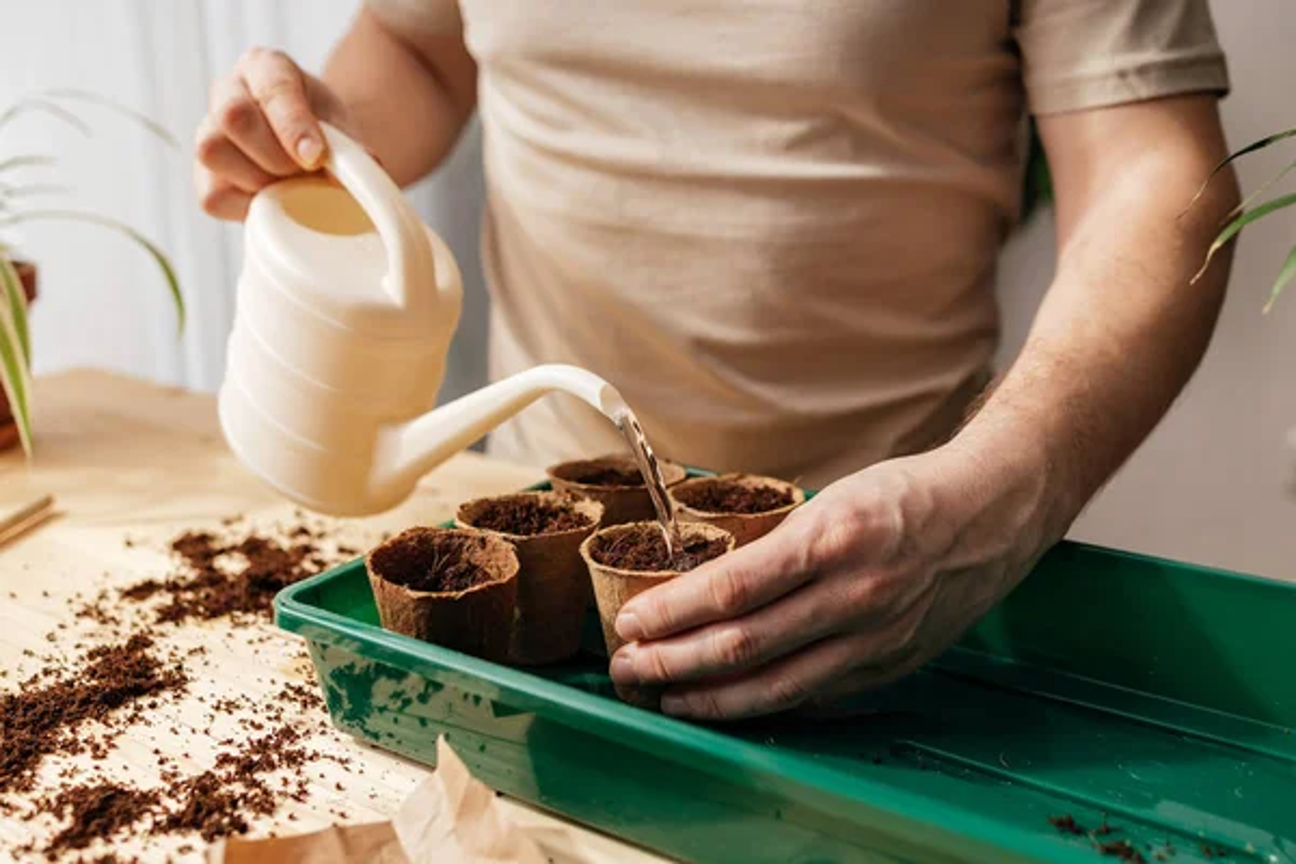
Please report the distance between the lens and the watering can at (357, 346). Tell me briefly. Approximately 103.8 cm.
